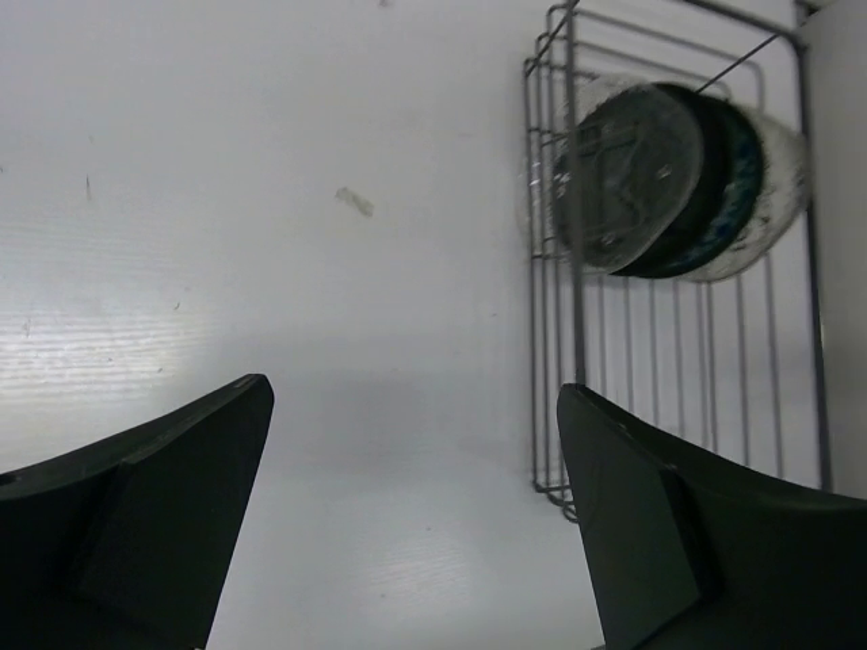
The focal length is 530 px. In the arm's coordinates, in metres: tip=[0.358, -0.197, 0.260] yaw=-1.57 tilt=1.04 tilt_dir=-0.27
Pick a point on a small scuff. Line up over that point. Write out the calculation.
Small scuff: at (344, 195)
Spot straight below the gripper: (280, 385)
Error right in the picture ≈ 0.041 m
Error up in the picture ≈ 0.142 m
Picture right, in the arm's axes = (cos(yaw), sin(yaw)) = (cos(-1.57), sin(-1.57)) = (0.001, -1.000)
Picture up, in the arm's axes = (-sin(yaw), cos(yaw)) = (1.000, 0.001)
Move = error right × picture right + error up × picture up = 0.041 × (0.001, -1.000) + 0.142 × (1.000, 0.001) = (0.142, -0.041) m
Goal = tip + move = (0.358, -0.197) + (0.142, -0.041) = (0.500, -0.238) m
Distance to move = √(0.142² + (-0.041)²) = 0.148 m
Lined up before the move (within 0.02 m)? 0.148 ≥ 0.02, so no
